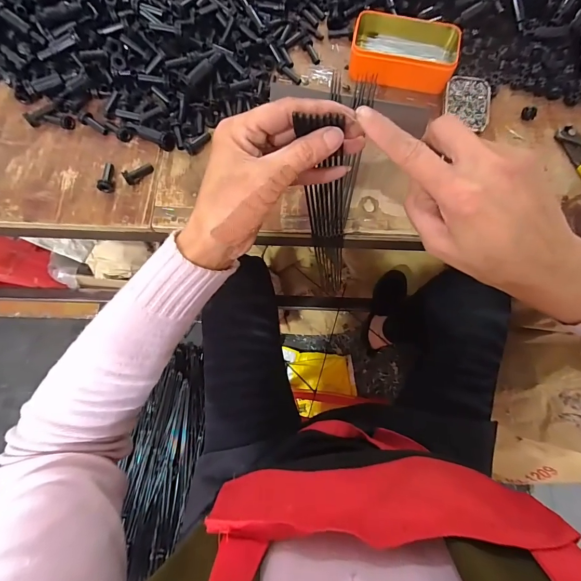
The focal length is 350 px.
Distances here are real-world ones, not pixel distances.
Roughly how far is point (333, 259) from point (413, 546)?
97.4 cm

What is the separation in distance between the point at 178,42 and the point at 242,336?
398 millimetres

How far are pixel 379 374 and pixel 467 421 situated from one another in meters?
0.594

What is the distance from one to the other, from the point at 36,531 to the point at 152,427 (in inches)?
33.33

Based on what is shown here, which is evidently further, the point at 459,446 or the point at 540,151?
the point at 459,446

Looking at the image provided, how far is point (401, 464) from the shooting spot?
289 millimetres

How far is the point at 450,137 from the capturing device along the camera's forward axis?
0.683 ft

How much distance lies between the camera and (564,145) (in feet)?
1.421

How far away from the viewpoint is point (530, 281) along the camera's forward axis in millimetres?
212

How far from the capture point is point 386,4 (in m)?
0.500

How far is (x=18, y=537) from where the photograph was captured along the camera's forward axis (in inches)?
9.63

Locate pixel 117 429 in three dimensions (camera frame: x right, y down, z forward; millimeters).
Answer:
(-151, 122, 324)

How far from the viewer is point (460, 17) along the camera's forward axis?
0.465m

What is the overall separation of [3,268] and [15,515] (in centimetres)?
70.5

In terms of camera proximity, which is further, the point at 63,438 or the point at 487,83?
the point at 487,83

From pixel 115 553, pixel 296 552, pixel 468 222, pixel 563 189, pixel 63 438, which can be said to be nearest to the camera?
pixel 468 222

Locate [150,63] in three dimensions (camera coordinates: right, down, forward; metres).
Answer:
(-0.181, -0.299, 0.461)

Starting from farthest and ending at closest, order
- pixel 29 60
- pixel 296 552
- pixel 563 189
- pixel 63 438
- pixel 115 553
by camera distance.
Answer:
pixel 29 60 > pixel 563 189 > pixel 63 438 > pixel 115 553 > pixel 296 552

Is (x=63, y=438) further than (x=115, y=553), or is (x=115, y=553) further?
(x=63, y=438)

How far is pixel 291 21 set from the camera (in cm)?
50.1

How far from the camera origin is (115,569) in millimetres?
257

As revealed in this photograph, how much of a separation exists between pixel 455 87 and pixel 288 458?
1.837 ft

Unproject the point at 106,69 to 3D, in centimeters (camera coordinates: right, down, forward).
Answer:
(-24.2, -29.4, 47.2)
